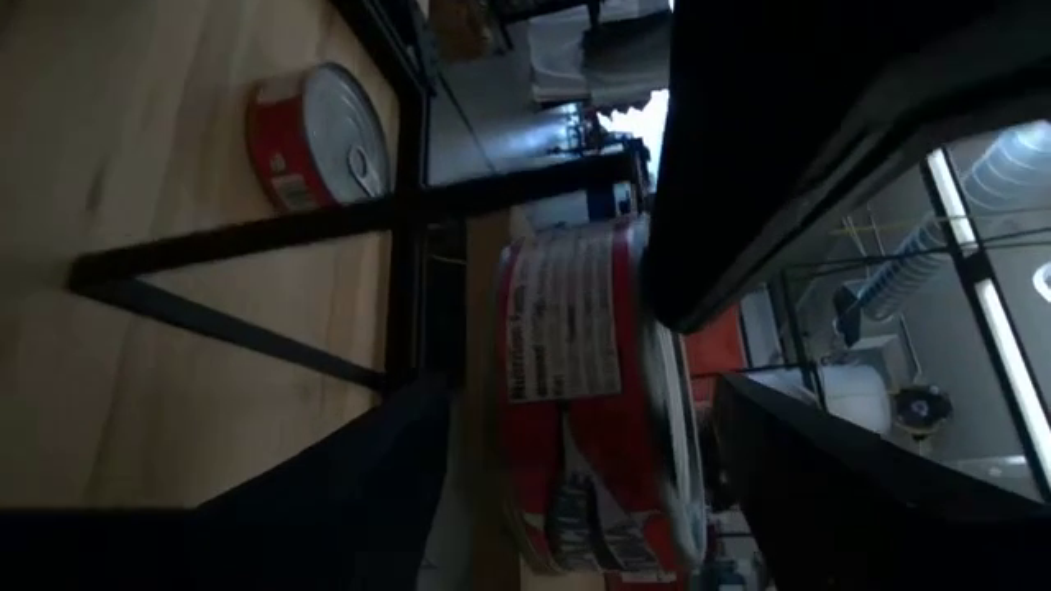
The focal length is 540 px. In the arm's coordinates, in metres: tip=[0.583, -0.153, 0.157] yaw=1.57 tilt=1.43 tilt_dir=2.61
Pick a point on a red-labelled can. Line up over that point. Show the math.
Red-labelled can: pixel (593, 394)
Where the gripper would land: (581, 388)
Offset right in the image ≈ -0.013 m (measured parallel to the ground, though from here the point appears right of the landing spot)
Offset up in the image ≈ -0.009 m
Image right, in the arm's axes = (cos(yaw), sin(yaw)) = (cos(1.57), sin(1.57)) = (0.001, 1.000)
Image up, in the arm's axes = (-sin(yaw), cos(yaw)) = (-1.000, 0.001)
Move = offset right × image right + offset up × image up = -0.013 × (0.001, 1.000) + (-0.009) × (-1.000, 0.001) = (0.009, -0.013) m
Goal = tip + move = (0.583, -0.153) + (0.009, -0.013) = (0.592, -0.166) m
Distance to move = √(0.009² + (-0.013)²) = 0.016 m
Lined up before moving (within 0.02 m)? 0.016 < 0.02, so yes
